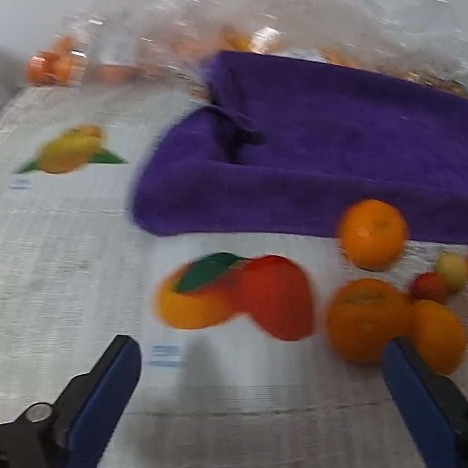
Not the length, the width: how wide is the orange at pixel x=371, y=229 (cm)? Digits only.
3.9
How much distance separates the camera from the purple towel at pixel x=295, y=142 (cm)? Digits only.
27.3
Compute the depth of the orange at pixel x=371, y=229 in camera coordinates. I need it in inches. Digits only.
7.2
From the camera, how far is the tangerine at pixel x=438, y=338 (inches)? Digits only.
5.8
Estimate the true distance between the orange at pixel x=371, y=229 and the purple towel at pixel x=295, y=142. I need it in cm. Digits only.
12.1
